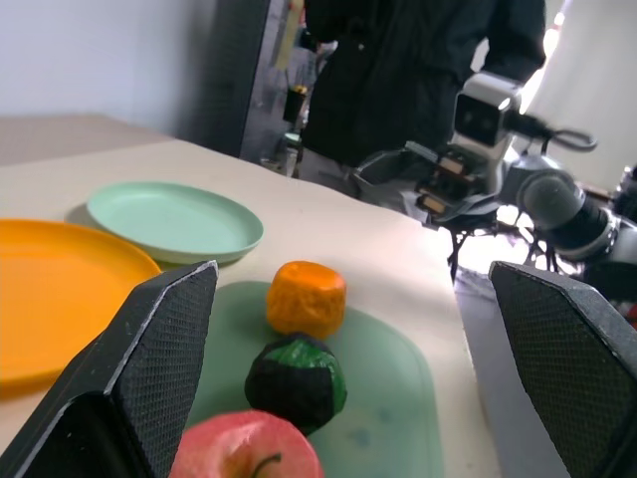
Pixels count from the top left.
The point at <465, 372> lies at roughly 36 cm from the camera.
The camera sees the dark jacket located at <417, 60> at a depth of 86 cm.
A straight line from the point at <560, 307> to the dark jacket located at <417, 60> would be 91 cm long.
The point at <158, 199> sits 50 cm from the camera.
The point at <381, 103> sits 89 cm from the camera.
